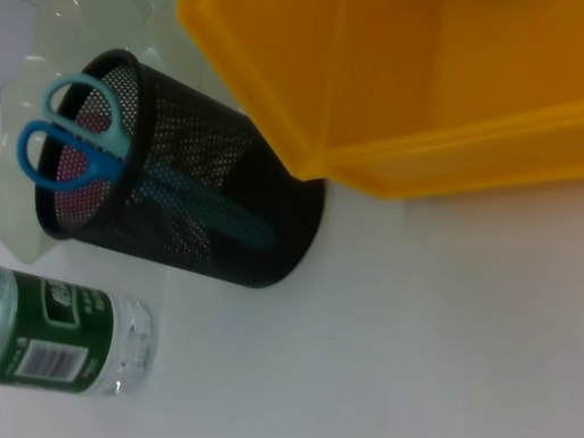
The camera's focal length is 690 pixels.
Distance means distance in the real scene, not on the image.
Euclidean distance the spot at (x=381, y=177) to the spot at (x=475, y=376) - 79 mm
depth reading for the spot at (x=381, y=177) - 247 mm
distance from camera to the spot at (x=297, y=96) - 242 mm
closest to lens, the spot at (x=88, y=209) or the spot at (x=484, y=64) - The spot at (x=484, y=64)
